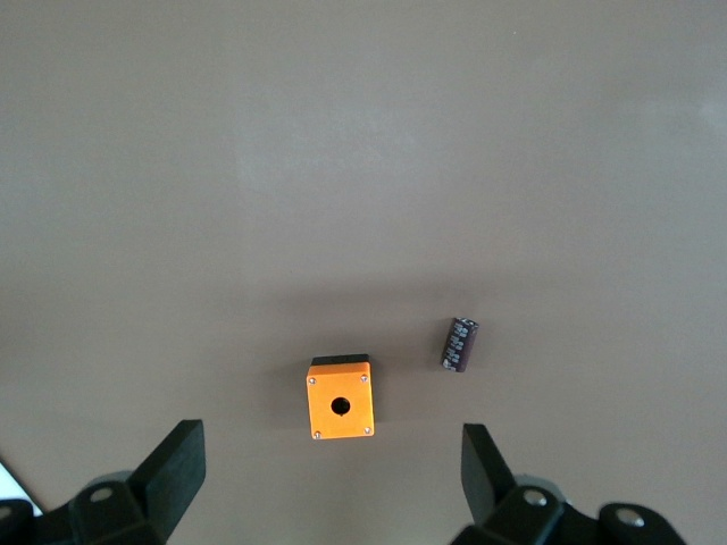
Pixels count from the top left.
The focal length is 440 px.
What's the depth of pixel x=502, y=231 in this frame? [mm]
527
Could you work out the distance between pixel x=256, y=499 and pixel x=502, y=231? [mm]
472
Which is farther away in this picture, pixel x=256, y=499 or pixel x=624, y=25?
pixel x=256, y=499
Compute the depth of pixel x=289, y=261 in camera coordinates. [mm]
531
What's the z-distance of pixel x=101, y=296 from the camera? [mm]
535
How far is pixel x=345, y=236 from where the picture was taken? [mm]
526
What is the depth value of pixel x=601, y=215? [mm]
525
